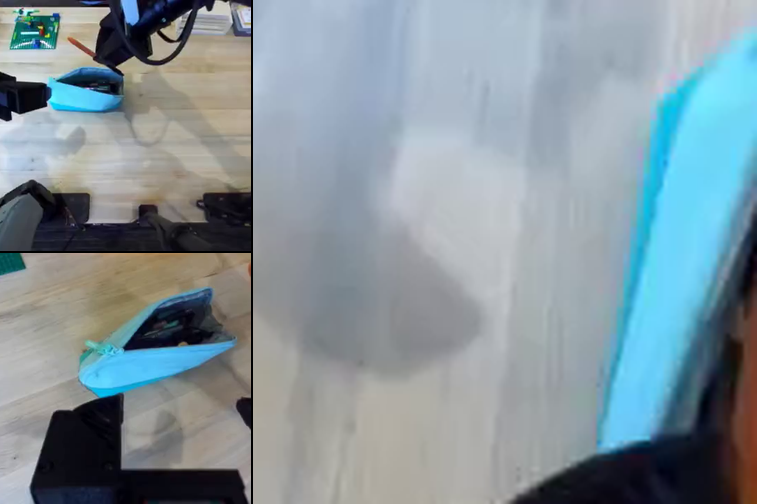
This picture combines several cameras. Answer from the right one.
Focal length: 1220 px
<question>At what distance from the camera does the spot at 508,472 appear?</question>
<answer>The spot at 508,472 sits about 40.1 centimetres away.</answer>
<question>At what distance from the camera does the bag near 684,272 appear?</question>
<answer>The bag near 684,272 sits about 32.5 centimetres away.</answer>
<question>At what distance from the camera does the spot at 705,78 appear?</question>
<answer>The spot at 705,78 sits about 40.1 centimetres away.</answer>
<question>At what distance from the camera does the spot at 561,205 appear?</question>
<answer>The spot at 561,205 sits about 42.9 centimetres away.</answer>
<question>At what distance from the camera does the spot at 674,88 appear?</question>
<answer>The spot at 674,88 sits about 44.0 centimetres away.</answer>
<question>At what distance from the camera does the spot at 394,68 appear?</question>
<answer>The spot at 394,68 sits about 45.4 centimetres away.</answer>
